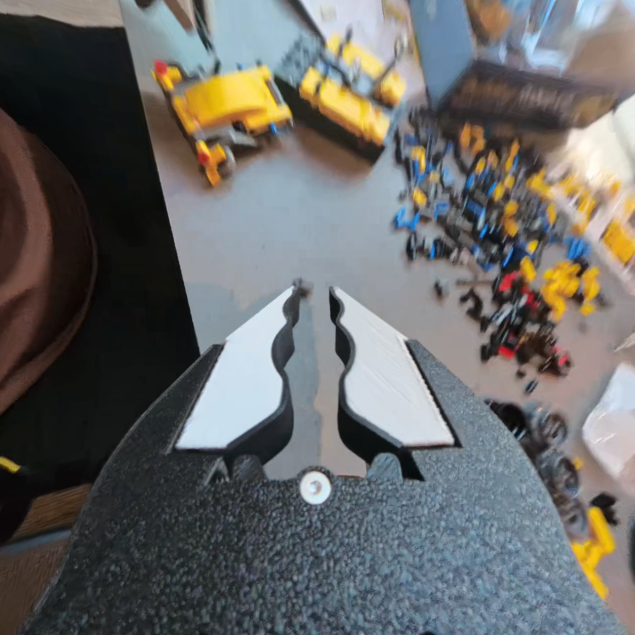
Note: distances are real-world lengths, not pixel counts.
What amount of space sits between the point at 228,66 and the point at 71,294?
0.230 metres

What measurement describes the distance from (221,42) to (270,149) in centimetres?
10.1

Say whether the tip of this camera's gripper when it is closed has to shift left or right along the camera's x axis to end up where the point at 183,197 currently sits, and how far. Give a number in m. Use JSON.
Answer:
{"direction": "left", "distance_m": 0.096}

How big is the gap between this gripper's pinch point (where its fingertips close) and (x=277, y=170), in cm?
12.8

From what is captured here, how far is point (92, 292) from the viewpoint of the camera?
0.248 m

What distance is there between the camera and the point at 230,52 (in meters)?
0.223

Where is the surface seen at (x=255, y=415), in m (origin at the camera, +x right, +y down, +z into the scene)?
(-0.016, 0.026, 0.070)

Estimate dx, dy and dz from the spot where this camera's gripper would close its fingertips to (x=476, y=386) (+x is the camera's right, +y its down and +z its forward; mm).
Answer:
(138, 74, 79)

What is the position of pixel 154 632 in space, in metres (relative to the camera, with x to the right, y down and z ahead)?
(-0.022, 0.043, 0.036)

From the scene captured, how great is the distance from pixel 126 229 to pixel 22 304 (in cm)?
12.4

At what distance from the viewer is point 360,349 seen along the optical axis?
0.304ft

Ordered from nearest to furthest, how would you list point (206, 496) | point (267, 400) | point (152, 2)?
point (206, 496), point (267, 400), point (152, 2)

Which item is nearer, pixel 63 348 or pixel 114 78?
pixel 63 348

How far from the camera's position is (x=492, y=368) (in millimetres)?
239

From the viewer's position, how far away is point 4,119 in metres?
0.200

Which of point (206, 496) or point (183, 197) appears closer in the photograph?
point (206, 496)

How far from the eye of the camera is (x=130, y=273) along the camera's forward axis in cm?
26.4

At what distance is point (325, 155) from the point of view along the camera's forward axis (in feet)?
0.762

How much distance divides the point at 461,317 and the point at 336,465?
0.166m

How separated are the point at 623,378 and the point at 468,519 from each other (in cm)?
36.2

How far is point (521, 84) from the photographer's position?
0.825 ft

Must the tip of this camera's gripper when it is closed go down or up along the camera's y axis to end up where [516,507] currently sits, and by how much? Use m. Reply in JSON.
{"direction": "down", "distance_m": 0.052}

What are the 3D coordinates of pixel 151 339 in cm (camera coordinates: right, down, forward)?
(-15.7, 2.1, 25.2)

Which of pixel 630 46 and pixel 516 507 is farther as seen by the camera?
pixel 630 46

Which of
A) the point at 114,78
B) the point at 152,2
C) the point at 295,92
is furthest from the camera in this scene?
the point at 114,78

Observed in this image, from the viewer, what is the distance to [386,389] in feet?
0.255

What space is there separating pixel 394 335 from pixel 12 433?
0.302 meters
